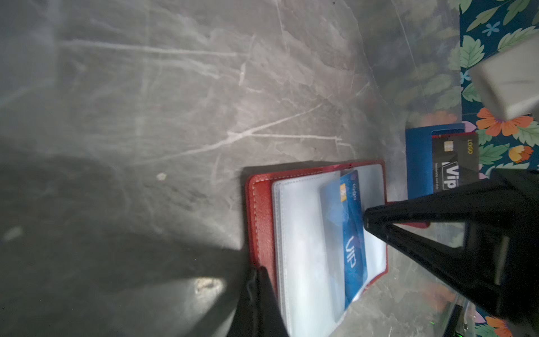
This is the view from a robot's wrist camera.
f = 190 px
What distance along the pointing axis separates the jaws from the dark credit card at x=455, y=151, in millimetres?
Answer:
Close to 141 millimetres.
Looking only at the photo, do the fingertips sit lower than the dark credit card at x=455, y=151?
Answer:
Yes.
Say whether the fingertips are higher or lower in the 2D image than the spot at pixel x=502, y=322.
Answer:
In the 2D image, the fingertips appear higher than the spot at pixel x=502, y=322.
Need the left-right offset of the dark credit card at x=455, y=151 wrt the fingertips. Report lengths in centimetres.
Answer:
22.4 centimetres right, more or less.
